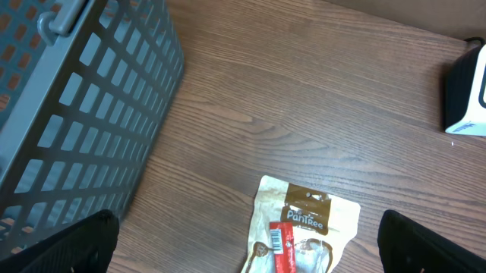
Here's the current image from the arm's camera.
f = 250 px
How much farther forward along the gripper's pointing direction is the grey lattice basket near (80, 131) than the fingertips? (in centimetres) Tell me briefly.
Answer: Estimated 12.5 cm.
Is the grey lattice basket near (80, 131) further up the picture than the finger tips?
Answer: Yes.
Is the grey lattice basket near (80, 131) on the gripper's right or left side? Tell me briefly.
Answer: left
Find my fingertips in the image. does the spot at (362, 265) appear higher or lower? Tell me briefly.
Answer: In the image, the spot at (362, 265) appears lower than the fingertips.
